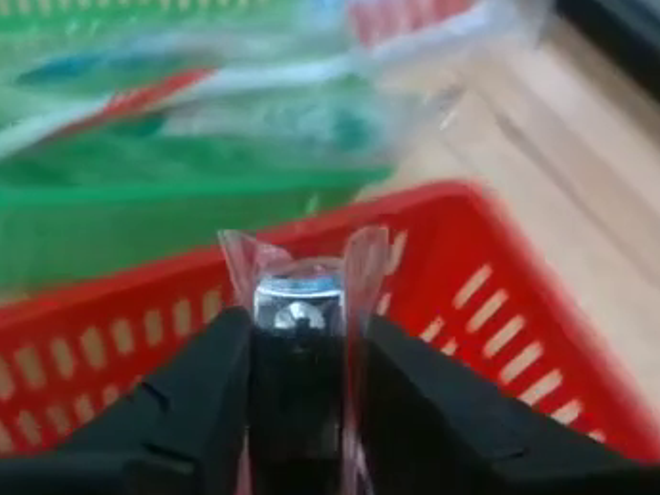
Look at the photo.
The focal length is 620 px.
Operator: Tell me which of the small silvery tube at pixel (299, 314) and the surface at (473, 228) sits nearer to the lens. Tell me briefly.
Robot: The closer one is the small silvery tube at pixel (299, 314).
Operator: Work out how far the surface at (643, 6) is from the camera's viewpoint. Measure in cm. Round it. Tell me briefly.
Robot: It's about 28 cm away.
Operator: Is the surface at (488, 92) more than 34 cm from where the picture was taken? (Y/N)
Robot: N
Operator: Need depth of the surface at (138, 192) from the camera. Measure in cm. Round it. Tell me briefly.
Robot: It's about 14 cm away.
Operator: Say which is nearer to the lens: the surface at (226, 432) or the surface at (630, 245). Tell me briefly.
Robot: The surface at (226, 432) is closest.
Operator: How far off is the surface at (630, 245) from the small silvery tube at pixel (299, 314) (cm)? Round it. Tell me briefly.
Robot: Just about 17 cm.
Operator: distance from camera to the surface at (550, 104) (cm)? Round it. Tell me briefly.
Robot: 26 cm from the camera.
